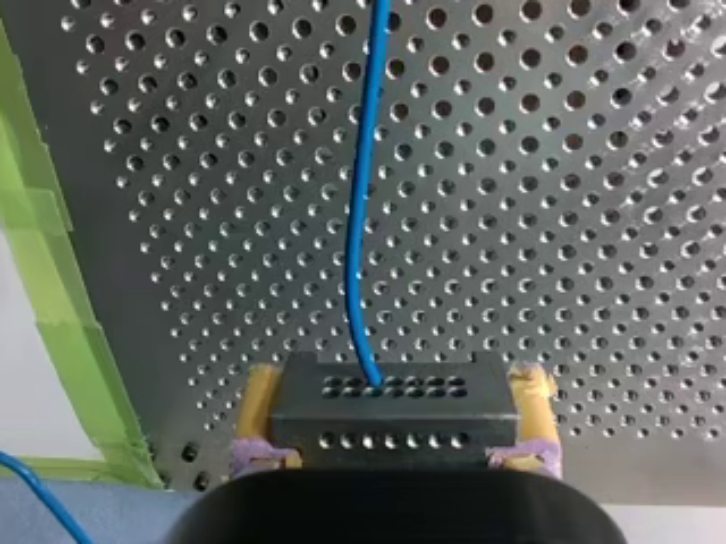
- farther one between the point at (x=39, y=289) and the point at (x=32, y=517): the point at (x=32, y=517)
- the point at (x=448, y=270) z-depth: 14.4 inches
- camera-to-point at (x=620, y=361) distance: 15.0 inches
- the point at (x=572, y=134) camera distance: 12.4 inches
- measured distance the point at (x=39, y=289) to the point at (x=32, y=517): 9.5 inches
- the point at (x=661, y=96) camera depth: 11.7 inches
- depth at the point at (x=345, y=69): 12.3 inches
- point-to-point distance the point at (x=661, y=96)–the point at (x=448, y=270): 5.2 inches
